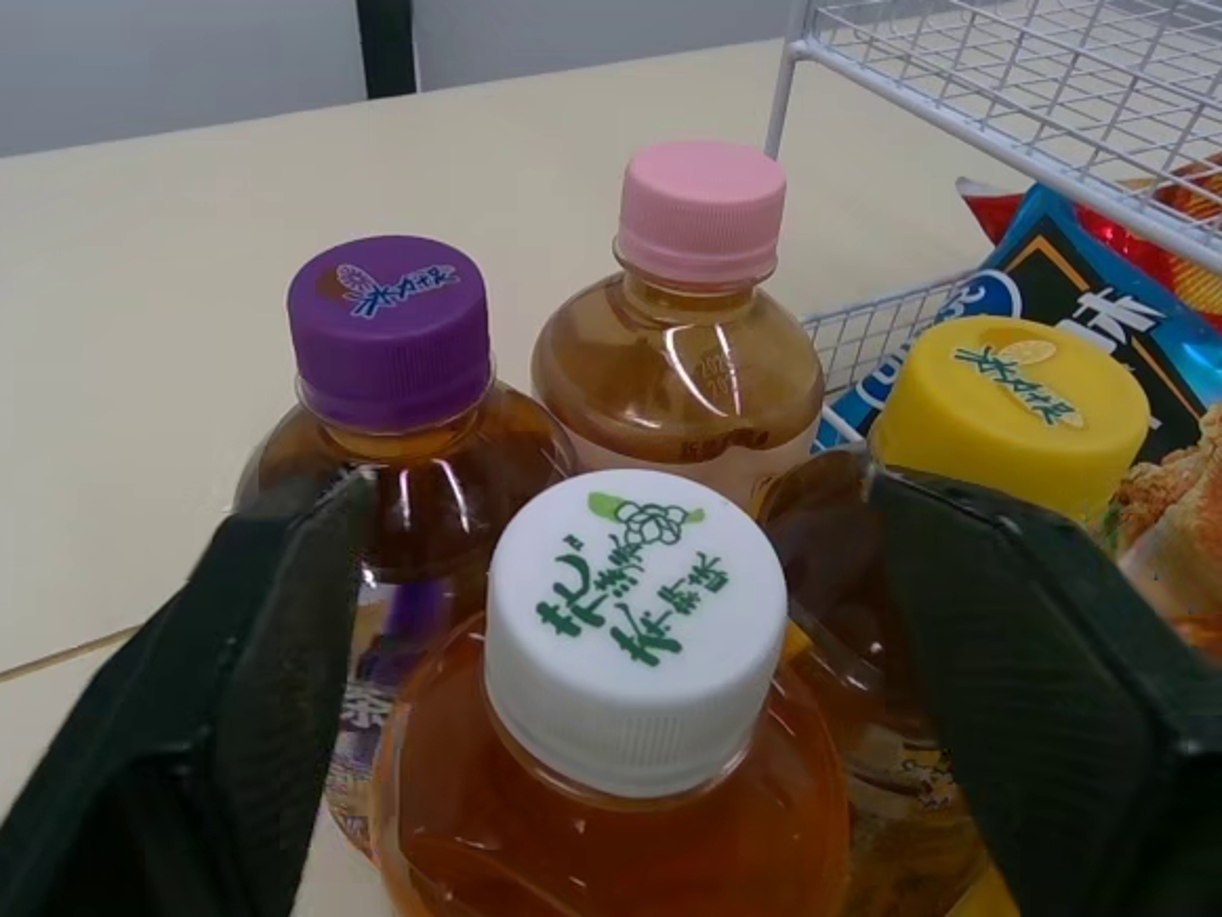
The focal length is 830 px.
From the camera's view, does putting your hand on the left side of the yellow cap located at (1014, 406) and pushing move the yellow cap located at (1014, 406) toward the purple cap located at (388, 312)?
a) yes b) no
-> b
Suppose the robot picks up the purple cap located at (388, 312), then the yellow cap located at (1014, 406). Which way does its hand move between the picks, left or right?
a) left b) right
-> b
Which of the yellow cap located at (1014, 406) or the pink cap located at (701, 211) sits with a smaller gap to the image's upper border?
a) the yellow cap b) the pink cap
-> b
